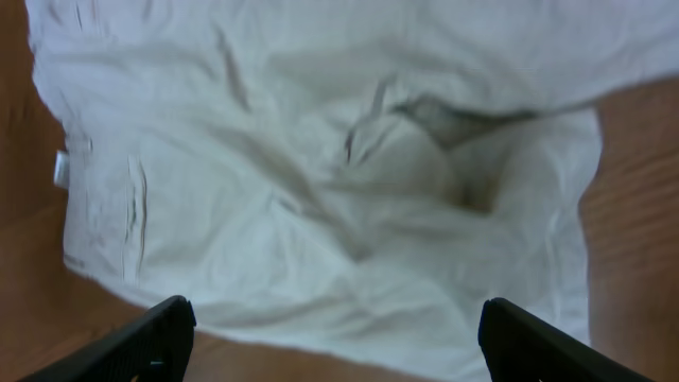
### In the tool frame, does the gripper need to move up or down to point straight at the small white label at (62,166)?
down

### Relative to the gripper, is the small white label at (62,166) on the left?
yep

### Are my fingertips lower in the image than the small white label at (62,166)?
yep

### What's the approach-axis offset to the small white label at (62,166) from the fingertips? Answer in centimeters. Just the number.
29

